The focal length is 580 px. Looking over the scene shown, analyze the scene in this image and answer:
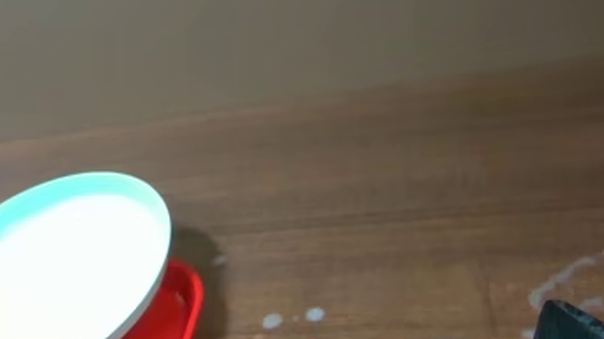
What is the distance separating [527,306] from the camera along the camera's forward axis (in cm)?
33.8

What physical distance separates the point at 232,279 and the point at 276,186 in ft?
0.369

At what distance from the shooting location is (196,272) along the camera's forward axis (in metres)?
0.407

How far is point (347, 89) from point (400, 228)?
23.3cm

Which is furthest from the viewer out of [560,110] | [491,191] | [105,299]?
[560,110]

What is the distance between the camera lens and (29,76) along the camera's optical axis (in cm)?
61.1

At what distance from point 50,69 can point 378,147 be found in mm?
369

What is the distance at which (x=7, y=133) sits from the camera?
2.141 feet

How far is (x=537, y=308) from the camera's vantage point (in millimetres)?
336

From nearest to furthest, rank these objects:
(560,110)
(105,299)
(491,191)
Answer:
(105,299)
(491,191)
(560,110)

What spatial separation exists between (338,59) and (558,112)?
0.693 ft

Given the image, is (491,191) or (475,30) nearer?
(491,191)

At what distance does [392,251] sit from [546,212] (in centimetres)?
10.7

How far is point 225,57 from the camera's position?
1.944 feet

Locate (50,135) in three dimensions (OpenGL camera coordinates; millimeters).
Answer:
(-296, 40, -652)

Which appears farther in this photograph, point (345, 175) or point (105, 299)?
point (345, 175)

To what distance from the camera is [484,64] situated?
1.934 ft

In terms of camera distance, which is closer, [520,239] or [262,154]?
[520,239]

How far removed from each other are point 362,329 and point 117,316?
151 mm

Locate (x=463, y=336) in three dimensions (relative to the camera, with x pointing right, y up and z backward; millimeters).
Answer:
(87, -90, -328)

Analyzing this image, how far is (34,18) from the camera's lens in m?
0.574

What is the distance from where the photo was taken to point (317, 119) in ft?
1.895

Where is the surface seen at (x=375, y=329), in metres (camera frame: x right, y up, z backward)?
(0.041, -0.090, -0.341)
